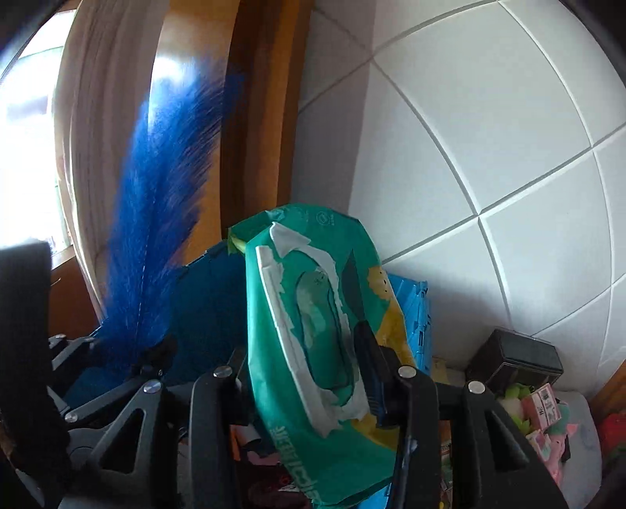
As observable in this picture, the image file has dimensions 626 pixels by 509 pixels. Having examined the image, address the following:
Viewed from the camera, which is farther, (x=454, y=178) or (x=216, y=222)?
(x=216, y=222)

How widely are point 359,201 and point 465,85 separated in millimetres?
387

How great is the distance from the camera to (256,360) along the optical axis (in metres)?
0.08

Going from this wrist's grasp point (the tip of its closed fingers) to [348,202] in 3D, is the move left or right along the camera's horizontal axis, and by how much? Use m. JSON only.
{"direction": "right", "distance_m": 0.085}

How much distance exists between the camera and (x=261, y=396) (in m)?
0.07

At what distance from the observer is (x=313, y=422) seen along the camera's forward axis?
0.08m

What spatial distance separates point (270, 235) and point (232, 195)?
1.511 feet

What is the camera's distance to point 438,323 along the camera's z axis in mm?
599

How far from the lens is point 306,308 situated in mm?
98

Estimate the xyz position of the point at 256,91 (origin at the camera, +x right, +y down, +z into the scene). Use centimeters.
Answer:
(-11.7, -36.6, 40.3)

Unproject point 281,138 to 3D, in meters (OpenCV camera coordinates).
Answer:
(-0.062, -0.255, 0.436)

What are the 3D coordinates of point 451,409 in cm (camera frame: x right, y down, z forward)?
(4.9, 5.1, 6.3)

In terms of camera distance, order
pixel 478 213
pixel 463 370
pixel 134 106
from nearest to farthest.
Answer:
pixel 478 213
pixel 463 370
pixel 134 106

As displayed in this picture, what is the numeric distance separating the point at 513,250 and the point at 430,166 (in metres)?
0.30

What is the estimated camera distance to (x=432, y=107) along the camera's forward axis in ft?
1.26

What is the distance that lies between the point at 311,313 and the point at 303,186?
20.76 inches

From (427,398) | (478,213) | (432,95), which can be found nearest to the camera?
(427,398)

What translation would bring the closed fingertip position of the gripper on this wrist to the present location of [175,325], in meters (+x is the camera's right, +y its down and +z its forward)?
(-0.229, 0.063, 0.217)

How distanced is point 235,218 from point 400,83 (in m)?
0.49

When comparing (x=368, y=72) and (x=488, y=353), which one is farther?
(x=488, y=353)

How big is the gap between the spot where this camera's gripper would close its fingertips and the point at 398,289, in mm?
381

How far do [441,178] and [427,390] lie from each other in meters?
0.51

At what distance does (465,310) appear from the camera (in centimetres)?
55.3

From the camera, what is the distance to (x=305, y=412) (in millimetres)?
78

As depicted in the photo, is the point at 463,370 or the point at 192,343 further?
the point at 463,370

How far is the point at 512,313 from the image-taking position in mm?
494

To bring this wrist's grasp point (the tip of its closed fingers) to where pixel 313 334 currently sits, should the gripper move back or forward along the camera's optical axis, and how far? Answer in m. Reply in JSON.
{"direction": "back", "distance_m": 0.034}
